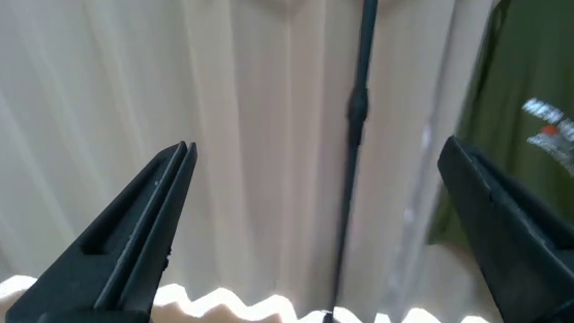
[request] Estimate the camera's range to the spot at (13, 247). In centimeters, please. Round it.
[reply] 115 centimeters.
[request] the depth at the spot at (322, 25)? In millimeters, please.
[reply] 615 millimeters.
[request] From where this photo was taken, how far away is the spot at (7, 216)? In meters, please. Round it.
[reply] 1.06 meters.
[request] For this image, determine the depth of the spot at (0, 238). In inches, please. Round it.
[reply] 45 inches.
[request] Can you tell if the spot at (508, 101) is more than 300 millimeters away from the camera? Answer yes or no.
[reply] Yes.
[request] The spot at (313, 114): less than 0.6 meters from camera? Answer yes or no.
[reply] No.
